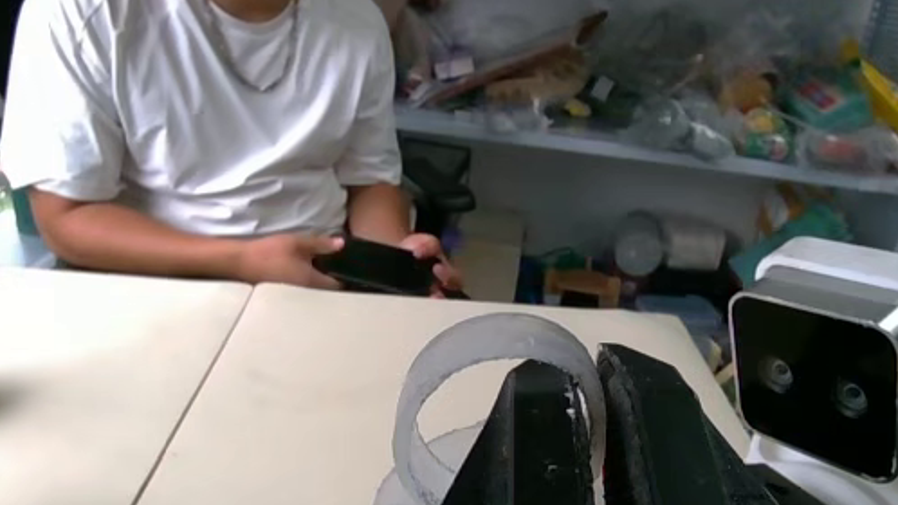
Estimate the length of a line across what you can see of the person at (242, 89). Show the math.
True size ≈ 49.9 cm
Endpoints: (0, 147), (391, 55)
Size in pixels = √((391 - 0)² + (147 - 55)²) = 402 px
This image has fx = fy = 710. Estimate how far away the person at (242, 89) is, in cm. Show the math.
Distance from the camera = focal length × true size / size in pixels = 710 × 49.9 / 402 = 88.1 cm
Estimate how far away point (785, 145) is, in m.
1.50
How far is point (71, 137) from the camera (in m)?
0.83
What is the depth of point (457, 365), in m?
0.10
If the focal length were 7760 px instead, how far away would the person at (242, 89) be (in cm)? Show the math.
Distance from the camera = focal length × true size / size in pixels = 7760 × 49.9 / 402 = 963.2 cm
